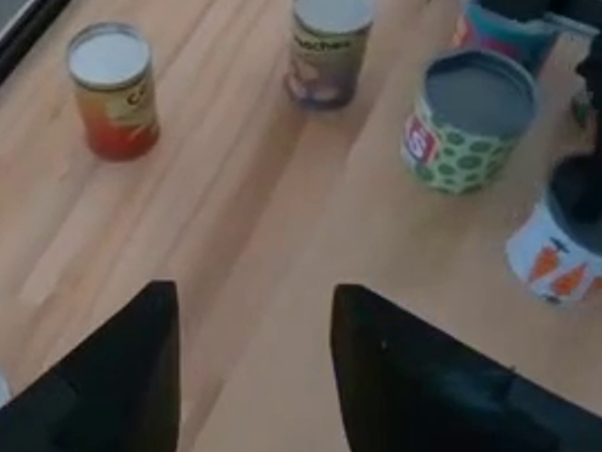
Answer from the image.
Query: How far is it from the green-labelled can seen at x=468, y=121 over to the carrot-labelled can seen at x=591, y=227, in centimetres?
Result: 8 cm
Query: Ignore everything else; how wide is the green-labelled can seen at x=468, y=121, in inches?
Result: 2 in
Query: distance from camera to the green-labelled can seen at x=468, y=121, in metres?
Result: 0.39 m
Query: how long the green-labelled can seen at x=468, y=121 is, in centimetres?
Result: 8 cm
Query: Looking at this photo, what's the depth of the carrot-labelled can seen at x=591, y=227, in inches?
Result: 14 in
